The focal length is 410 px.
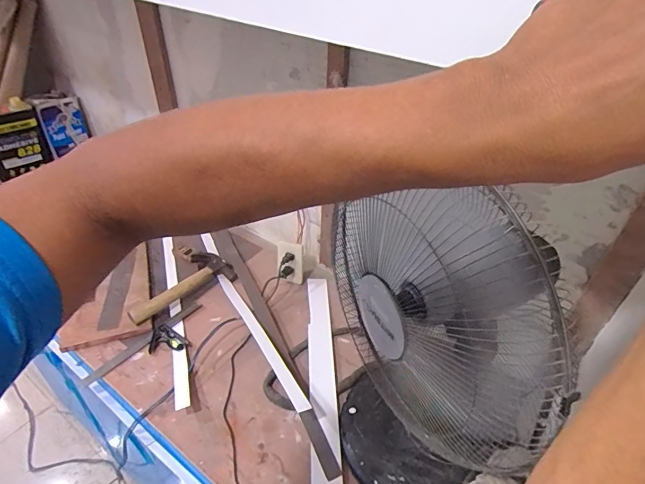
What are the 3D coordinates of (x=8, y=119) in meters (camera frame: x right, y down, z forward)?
(-1.069, -0.416, 1.404)

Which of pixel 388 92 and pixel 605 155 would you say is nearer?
pixel 605 155

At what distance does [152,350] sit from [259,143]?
0.871 metres

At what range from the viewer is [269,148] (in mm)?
220

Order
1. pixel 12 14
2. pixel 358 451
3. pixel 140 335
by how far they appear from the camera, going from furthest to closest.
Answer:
pixel 12 14
pixel 140 335
pixel 358 451

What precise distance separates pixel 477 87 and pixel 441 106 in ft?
0.055

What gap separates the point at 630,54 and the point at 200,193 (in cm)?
21.1

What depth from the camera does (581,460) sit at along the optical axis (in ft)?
0.684

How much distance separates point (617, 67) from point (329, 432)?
788 millimetres

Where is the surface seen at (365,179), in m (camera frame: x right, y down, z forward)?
(0.022, -0.033, 0.214)

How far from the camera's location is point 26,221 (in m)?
0.237

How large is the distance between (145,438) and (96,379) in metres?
0.173

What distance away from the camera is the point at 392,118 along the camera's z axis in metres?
0.198

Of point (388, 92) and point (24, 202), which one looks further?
point (24, 202)

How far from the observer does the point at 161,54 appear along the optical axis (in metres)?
1.109

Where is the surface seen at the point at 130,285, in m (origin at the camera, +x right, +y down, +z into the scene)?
(-0.498, 0.112, 1.069)

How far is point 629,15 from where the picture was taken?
15.9 cm

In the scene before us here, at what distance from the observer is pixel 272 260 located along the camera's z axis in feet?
4.033

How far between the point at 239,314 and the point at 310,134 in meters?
0.883

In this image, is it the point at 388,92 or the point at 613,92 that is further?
the point at 388,92

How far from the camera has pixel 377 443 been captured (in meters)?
0.766

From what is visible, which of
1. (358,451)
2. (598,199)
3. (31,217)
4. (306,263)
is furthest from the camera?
(306,263)

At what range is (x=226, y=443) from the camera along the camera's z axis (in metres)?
0.792
